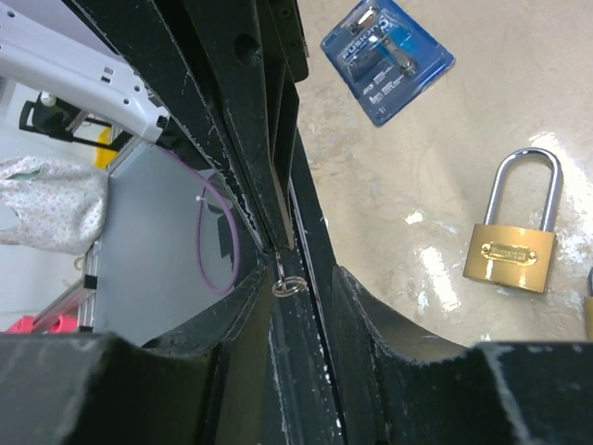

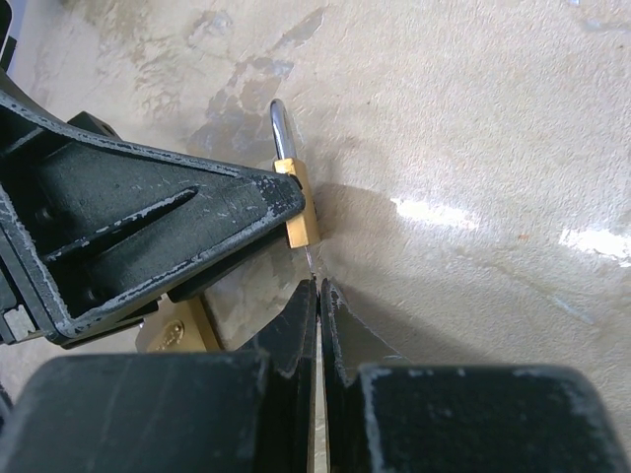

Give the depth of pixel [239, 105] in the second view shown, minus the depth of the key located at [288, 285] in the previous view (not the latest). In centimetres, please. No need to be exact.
6 cm.
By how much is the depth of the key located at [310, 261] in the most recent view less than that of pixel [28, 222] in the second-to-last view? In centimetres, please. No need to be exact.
58 cm.
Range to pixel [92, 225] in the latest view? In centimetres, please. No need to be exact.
About 13 cm.
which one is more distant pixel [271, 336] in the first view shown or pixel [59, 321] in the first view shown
Pixel [59, 321] in the first view shown.
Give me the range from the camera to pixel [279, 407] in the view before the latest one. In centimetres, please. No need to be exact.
About 37 cm.
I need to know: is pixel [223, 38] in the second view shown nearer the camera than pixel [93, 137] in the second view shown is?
No.
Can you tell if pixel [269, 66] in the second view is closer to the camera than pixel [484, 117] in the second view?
No.
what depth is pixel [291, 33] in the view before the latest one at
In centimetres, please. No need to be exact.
About 15 cm.
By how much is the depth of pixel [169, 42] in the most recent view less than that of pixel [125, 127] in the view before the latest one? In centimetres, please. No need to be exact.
12 cm.
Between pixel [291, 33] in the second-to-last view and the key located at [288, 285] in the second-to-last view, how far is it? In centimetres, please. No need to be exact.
About 11 cm.
